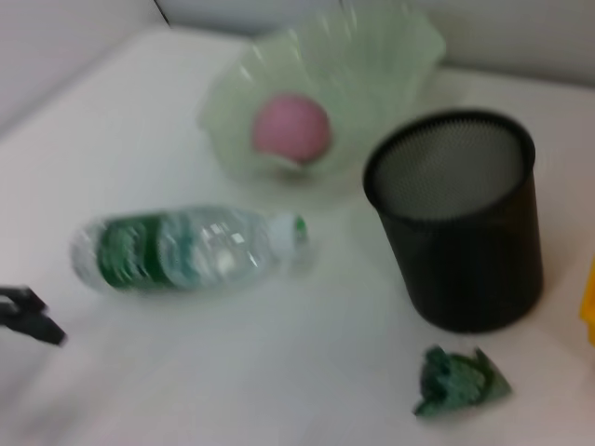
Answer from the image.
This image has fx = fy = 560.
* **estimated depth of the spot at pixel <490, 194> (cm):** 33
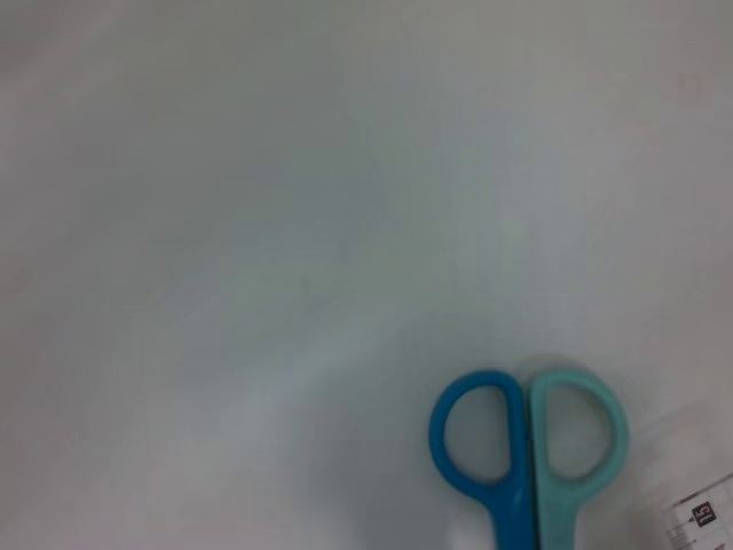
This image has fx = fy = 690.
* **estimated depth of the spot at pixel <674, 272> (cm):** 20
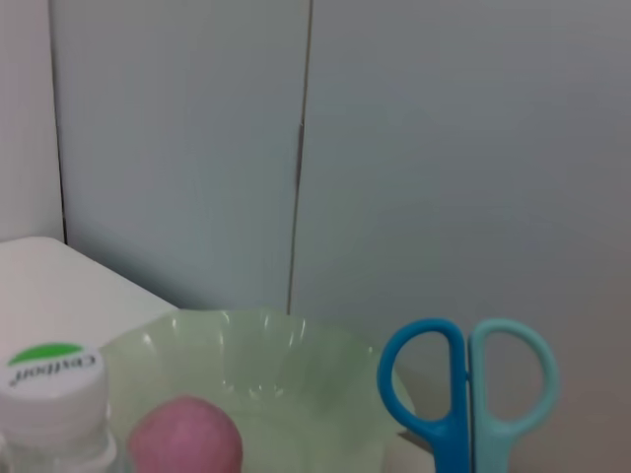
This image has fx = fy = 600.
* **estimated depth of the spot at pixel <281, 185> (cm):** 48
